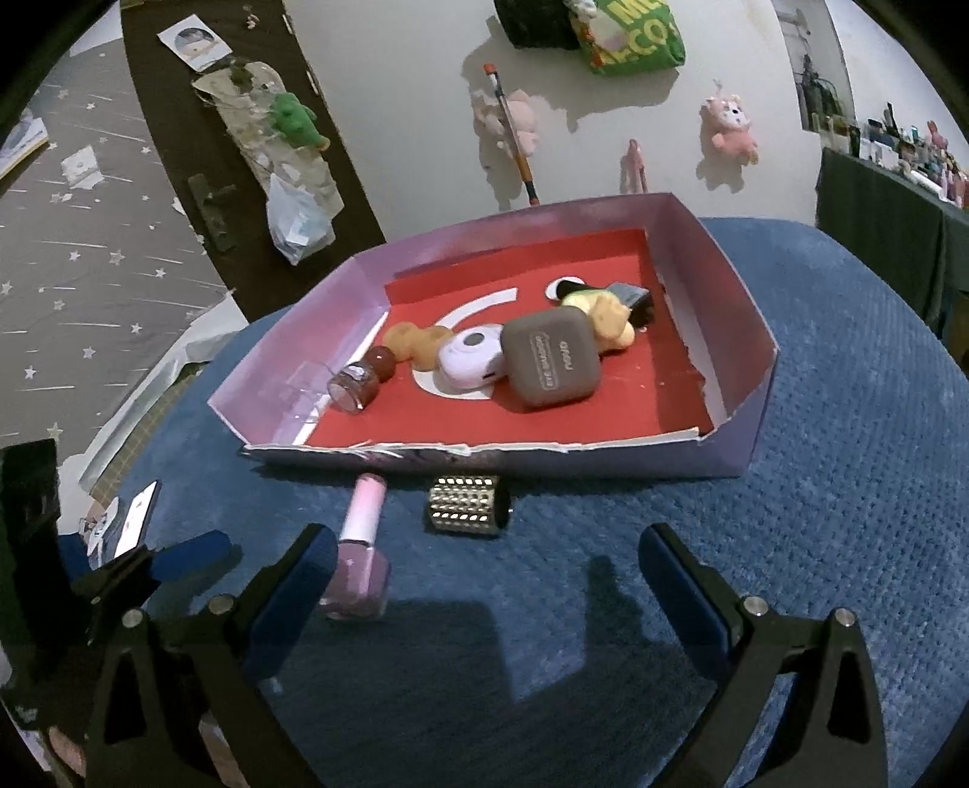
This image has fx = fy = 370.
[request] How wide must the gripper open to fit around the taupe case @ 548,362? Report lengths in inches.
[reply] 1.9
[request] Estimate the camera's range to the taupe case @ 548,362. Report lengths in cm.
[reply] 18.5
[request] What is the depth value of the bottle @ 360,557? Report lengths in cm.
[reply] 15.0
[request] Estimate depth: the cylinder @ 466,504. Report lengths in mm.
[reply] 150
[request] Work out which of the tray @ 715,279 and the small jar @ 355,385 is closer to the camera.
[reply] tray
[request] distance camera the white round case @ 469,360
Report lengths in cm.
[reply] 22.1
